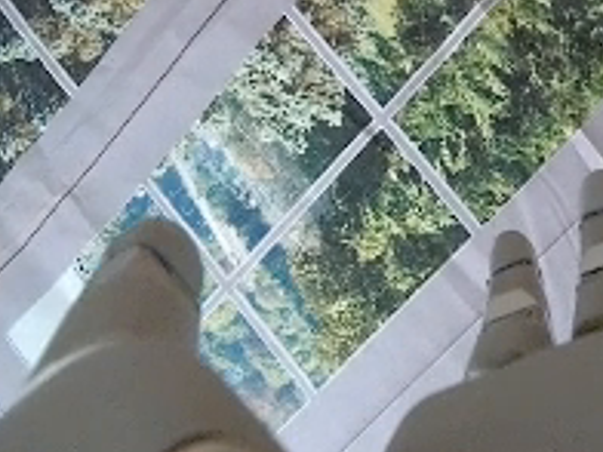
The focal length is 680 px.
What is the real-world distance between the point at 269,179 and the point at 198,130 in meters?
0.076

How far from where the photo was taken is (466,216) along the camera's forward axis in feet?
1.789

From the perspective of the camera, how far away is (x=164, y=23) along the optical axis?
0.636 metres

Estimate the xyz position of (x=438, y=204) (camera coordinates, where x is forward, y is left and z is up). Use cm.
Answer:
(55.4, -11.3, 1.6)

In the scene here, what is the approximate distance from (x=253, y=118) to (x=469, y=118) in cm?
18.8

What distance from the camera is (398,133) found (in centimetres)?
55.9

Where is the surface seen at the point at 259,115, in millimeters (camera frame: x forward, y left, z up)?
(609, 30, 89)

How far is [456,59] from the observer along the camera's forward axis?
1.738 feet

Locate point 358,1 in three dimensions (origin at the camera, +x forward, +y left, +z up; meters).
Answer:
(0.555, -0.048, 0.170)

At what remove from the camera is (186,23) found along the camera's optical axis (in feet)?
2.056

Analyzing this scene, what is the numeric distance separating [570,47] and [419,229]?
0.600 ft

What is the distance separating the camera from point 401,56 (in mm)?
548

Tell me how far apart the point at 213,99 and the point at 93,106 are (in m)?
0.120

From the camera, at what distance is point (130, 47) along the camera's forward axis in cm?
65.5

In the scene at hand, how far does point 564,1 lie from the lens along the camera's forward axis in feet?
1.606

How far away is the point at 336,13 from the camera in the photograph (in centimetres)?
56.5

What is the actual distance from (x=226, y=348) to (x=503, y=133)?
11.93 inches

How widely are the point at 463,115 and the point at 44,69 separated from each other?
0.394 meters
